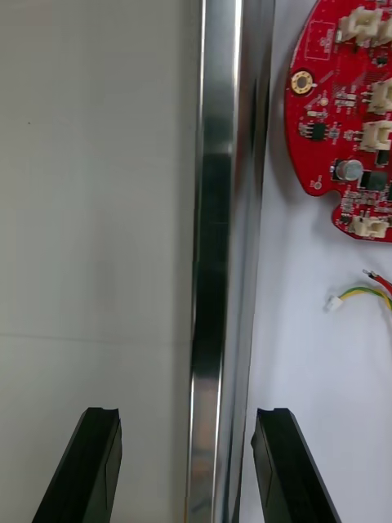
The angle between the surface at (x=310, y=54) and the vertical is 86 deg.
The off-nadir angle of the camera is 16 deg.
